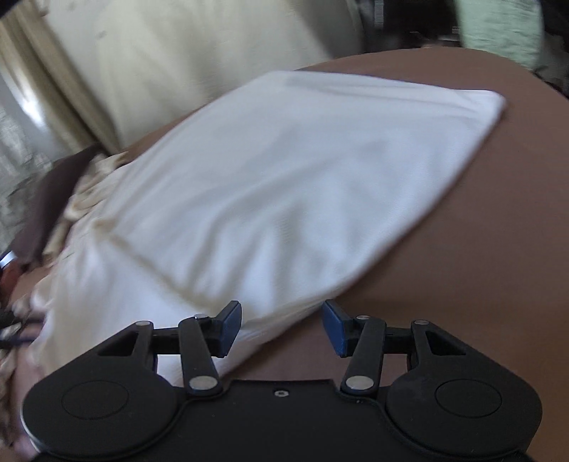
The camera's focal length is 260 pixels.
The surface at (220, 33) vs the brown bed at (479, 249): is the first one farther from the camera? Answer yes or no.
Yes
Would the surface at (458, 220) be farther from the viewpoint than the surface at (401, 390)? Answer yes or no.
Yes
What distance is the surface at (123, 342) from the camera at?
76 mm from the camera.
Is the camera more than 1400 mm away from the surface at (177, 114)? Answer yes or no.
No
